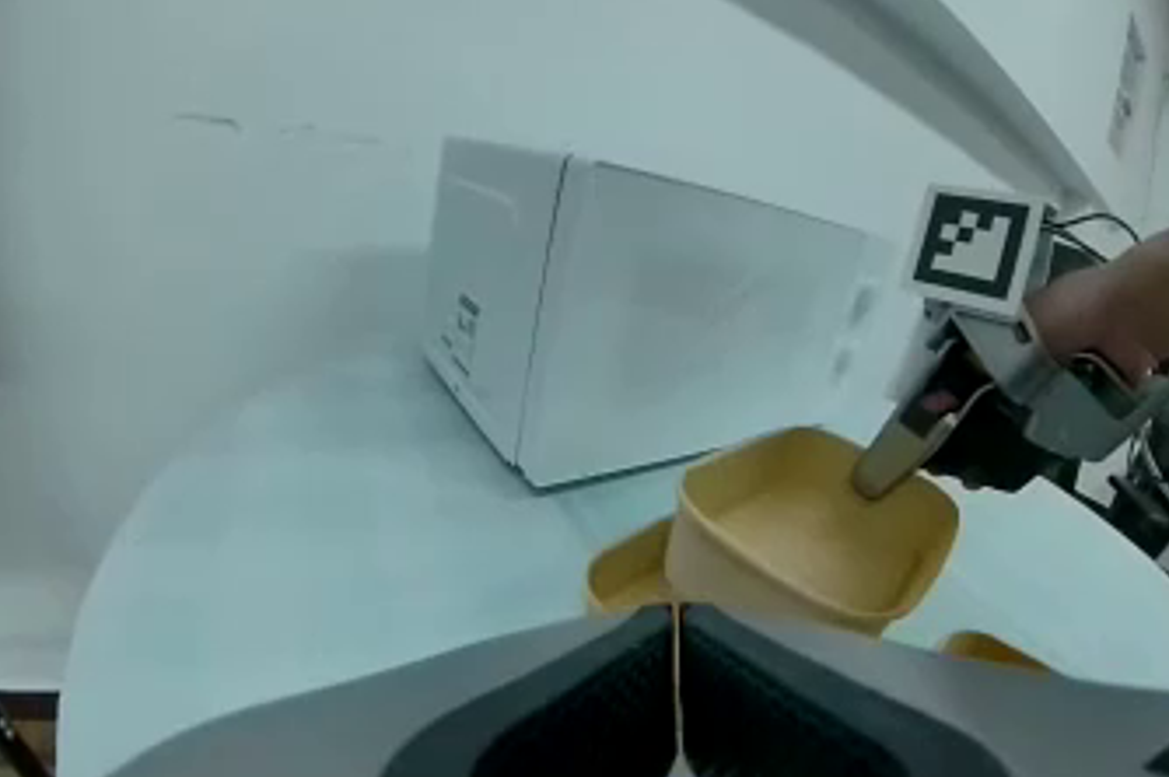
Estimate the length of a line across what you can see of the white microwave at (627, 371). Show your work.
Actual size ≈ 23.7 cm
Opposite edges: (602, 475), (675, 183)
Size in pixels = √((675 - 602)² + (475 - 183)²) = 301 px
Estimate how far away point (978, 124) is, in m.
1.32
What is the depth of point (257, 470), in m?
0.33
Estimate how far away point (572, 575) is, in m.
0.33
